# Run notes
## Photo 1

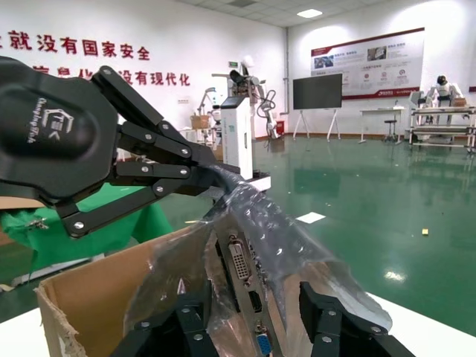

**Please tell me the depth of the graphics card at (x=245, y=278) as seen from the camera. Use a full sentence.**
The range from the camera to the graphics card at (x=245, y=278) is 0.17 m.

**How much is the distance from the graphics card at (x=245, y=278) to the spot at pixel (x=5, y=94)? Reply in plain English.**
Straight-line distance, the graphics card at (x=245, y=278) to the spot at pixel (x=5, y=94): 0.16 m.

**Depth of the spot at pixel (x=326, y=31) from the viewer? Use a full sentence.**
Looking through the camera, the spot at pixel (x=326, y=31) is about 6.49 m away.

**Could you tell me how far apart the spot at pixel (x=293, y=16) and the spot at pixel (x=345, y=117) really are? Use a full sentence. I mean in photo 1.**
The straight-line distance between the spot at pixel (x=293, y=16) and the spot at pixel (x=345, y=117) is 2.52 m.

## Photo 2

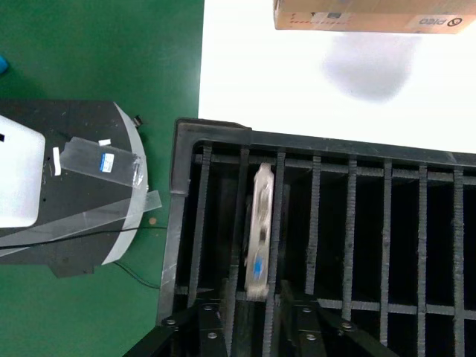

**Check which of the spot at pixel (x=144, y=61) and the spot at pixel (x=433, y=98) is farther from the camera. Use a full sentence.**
In terms of distance to the camera, between the spot at pixel (x=144, y=61) and the spot at pixel (x=433, y=98) the larger belongs to the spot at pixel (x=144, y=61).

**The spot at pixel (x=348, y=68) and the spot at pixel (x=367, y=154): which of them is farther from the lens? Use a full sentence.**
Of the spot at pixel (x=348, y=68) and the spot at pixel (x=367, y=154), the more remote from the camera is the spot at pixel (x=348, y=68).

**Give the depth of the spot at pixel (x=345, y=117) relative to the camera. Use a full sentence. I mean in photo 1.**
The camera sees the spot at pixel (x=345, y=117) at a depth of 6.57 m.

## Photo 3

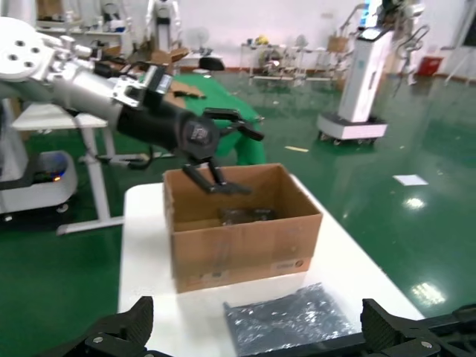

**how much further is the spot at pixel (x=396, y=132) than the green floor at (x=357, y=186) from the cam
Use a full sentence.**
Measured from the camera, the spot at pixel (x=396, y=132) sits behind the green floor at (x=357, y=186) by 1.26 m.

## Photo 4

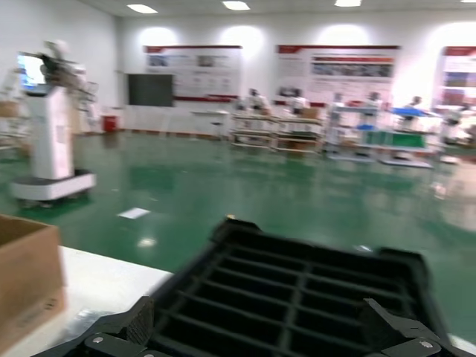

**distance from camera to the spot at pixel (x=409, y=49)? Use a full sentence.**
The camera is separated from the spot at pixel (x=409, y=49) by 5.66 m.

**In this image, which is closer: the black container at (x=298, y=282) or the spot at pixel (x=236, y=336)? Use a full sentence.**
Of the black container at (x=298, y=282) and the spot at pixel (x=236, y=336), the lower depth value goes to the spot at pixel (x=236, y=336).

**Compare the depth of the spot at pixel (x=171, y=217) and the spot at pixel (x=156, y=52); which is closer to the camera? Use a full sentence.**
Between the spot at pixel (x=171, y=217) and the spot at pixel (x=156, y=52), the one closer to the camera is the spot at pixel (x=171, y=217).

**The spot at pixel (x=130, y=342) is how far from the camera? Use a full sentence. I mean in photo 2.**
As far as I can tell, the spot at pixel (x=130, y=342) is 1.03 m from the camera.

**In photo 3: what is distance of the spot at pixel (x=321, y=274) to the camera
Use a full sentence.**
From the lens, the spot at pixel (x=321, y=274) is about 0.67 m away.

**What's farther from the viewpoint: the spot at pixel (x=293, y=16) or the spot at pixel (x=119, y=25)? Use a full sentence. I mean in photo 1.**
Between the spot at pixel (x=293, y=16) and the spot at pixel (x=119, y=25), the one lying at greater depth is the spot at pixel (x=293, y=16).

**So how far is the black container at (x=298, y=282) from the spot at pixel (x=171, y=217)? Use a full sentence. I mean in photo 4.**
In the real scene, the black container at (x=298, y=282) and the spot at pixel (x=171, y=217) are separated by 2.47 m, point to point.

